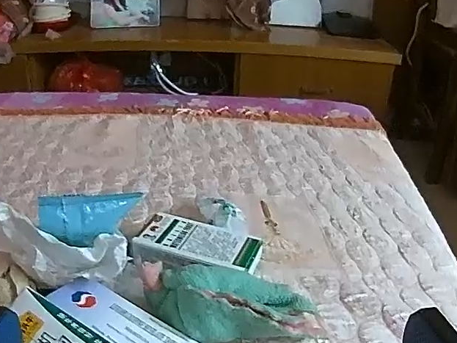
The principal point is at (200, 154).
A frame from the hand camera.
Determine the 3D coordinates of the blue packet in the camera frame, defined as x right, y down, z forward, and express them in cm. (-8.3, 1.9, 31.2)
